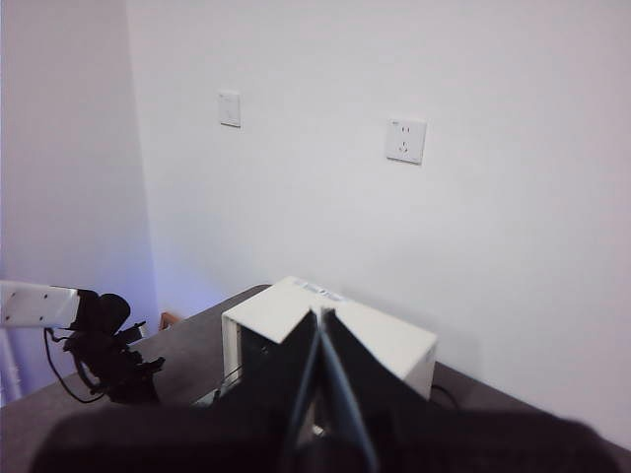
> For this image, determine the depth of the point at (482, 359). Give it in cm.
~99.8 cm.
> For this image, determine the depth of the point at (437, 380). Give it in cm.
~100.9 cm.
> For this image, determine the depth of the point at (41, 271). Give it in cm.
~147.6 cm.
